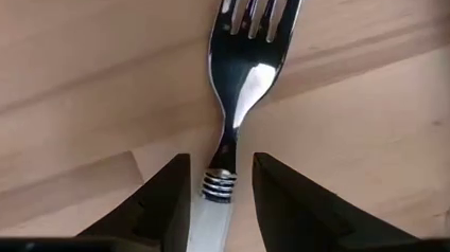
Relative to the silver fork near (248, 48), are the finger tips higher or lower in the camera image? Lower.
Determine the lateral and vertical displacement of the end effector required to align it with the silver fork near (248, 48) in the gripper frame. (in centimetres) Right: 0.7 centimetres; up: 3.5 centimetres.
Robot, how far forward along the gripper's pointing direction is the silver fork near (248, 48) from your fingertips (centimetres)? Approximately 1.1 centimetres.
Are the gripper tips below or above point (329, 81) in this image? Below.
